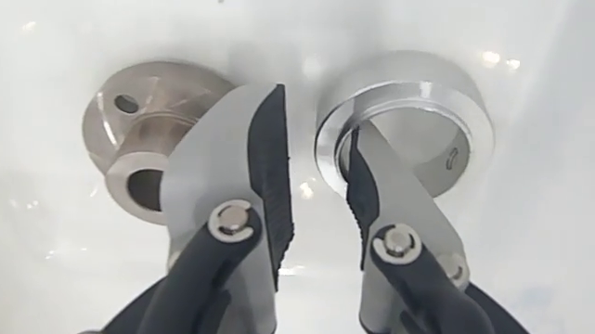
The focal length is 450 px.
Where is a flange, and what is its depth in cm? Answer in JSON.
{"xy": [146, 107], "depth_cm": 12.2}
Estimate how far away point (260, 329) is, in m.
0.091
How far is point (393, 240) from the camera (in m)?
0.089
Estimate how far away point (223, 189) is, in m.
0.090
